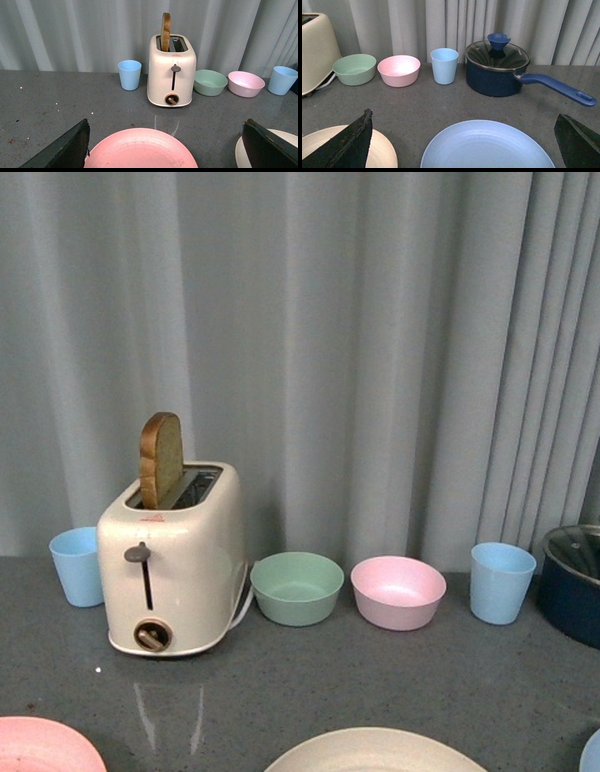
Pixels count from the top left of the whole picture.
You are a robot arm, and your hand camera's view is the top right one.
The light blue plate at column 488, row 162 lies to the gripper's right.
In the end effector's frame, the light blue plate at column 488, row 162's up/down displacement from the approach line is 27.2 centimetres down.
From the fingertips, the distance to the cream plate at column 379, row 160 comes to 33.5 centimetres.
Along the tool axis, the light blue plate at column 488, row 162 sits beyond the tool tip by 18.5 centimetres.
